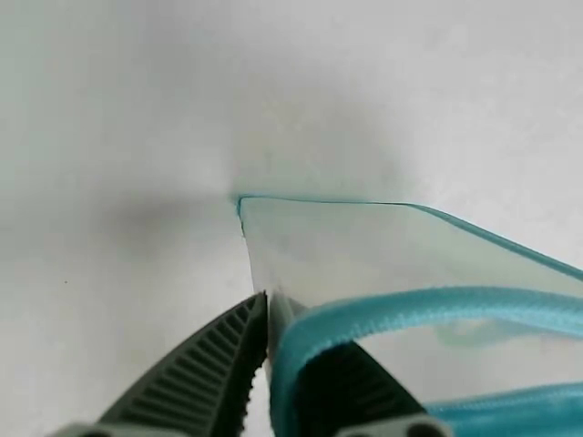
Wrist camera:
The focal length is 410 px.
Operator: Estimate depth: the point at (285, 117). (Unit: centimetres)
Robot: 32.3 centimetres
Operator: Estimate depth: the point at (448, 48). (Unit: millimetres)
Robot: 347 millimetres
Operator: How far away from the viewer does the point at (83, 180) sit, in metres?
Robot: 0.299 metres
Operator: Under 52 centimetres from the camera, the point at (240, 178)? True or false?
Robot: True
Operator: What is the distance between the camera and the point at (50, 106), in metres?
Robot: 0.305 metres
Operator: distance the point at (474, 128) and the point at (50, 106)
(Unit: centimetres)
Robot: 33.0 centimetres
